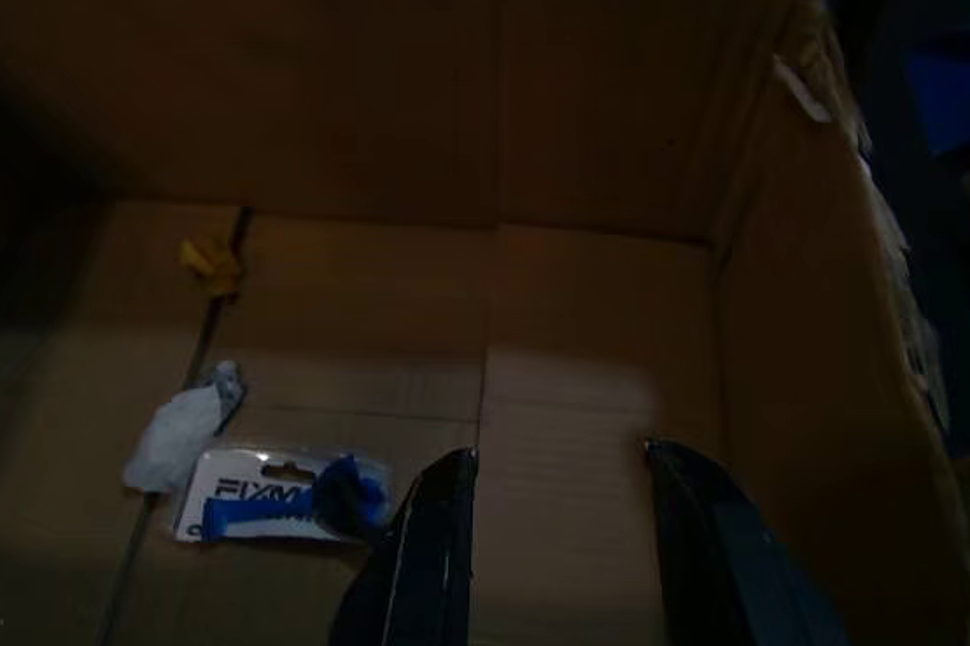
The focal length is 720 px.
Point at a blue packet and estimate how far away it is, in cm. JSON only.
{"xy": [281, 496], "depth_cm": 34.5}
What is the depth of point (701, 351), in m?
0.39
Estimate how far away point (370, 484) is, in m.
0.34
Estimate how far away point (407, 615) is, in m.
0.07
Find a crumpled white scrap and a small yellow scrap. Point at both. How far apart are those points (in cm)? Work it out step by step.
Crumpled white scrap: pixel (179, 431), depth ≈ 35.7 cm
Small yellow scrap: pixel (212, 263), depth ≈ 40.3 cm
Difference in the image plane ≈ 9.1 cm
Depth difference = 40.3 − 35.7 = 4.6 cm
Straight-line distance = √(difference in the image plane² + depth difference²) = √(9.1² + 4.6²) = 10.2 cm
